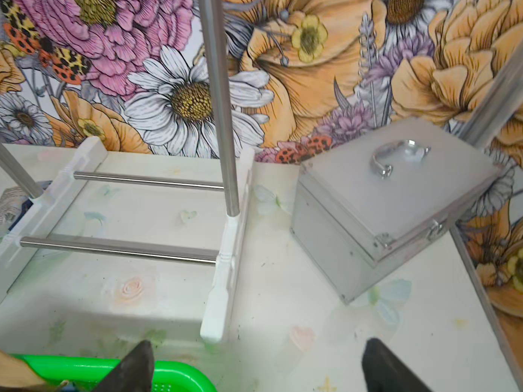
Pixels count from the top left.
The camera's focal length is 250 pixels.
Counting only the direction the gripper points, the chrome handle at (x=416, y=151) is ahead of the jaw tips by 0.307 metres.
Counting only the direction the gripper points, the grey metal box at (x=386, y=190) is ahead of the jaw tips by 0.248 metres.
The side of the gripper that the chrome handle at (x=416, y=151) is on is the right.
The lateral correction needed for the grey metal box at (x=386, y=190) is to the right.
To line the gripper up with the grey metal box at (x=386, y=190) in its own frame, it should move 0.168 metres to the right and 0.045 metres down.
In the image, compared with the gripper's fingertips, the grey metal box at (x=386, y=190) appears higher.
